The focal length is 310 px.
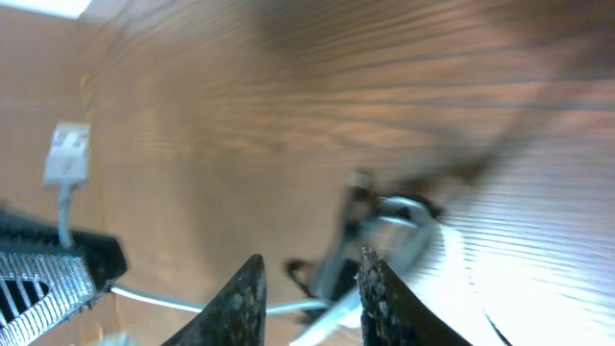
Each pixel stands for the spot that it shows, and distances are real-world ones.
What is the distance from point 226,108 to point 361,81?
189mm

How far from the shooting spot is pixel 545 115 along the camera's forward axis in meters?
0.17

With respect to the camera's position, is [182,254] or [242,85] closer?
[242,85]

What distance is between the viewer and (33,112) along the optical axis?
702mm

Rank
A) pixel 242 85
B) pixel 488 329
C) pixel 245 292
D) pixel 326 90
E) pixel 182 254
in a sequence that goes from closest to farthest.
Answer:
pixel 245 292 < pixel 488 329 < pixel 326 90 < pixel 242 85 < pixel 182 254

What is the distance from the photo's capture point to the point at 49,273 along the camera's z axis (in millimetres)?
102

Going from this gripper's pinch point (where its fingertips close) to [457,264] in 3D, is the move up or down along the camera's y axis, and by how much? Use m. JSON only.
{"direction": "down", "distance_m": 0.028}

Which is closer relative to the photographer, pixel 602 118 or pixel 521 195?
pixel 602 118

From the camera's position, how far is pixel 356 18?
0.24 metres

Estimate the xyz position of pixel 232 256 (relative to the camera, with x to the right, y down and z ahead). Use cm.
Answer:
(-9.4, 10.9, 40.3)

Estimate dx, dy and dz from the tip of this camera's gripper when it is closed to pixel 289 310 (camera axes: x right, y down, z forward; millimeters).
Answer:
(-16, 115, 241)

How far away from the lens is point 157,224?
0.56m

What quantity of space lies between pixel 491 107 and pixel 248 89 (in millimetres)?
237

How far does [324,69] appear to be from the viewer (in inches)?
10.49

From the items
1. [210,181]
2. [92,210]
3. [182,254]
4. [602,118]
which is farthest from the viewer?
[92,210]

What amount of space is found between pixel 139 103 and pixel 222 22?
281 millimetres

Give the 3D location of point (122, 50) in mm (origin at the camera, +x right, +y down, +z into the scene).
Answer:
(-341, -227, 579)

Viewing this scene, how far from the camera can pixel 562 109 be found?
16.3 cm

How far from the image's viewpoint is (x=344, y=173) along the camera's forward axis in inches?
10.43

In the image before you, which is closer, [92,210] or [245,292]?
[245,292]

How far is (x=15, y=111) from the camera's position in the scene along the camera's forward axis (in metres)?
0.68

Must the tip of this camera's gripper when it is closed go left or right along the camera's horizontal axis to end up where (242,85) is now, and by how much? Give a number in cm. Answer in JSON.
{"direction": "left", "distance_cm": 6.8}

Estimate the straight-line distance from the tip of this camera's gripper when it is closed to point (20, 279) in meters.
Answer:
0.09

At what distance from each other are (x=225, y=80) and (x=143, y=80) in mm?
248

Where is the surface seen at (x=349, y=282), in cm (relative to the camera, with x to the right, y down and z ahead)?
(3.9, 9.7, 27.3)

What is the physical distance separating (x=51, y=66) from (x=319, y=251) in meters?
0.80

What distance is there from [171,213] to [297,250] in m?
0.29
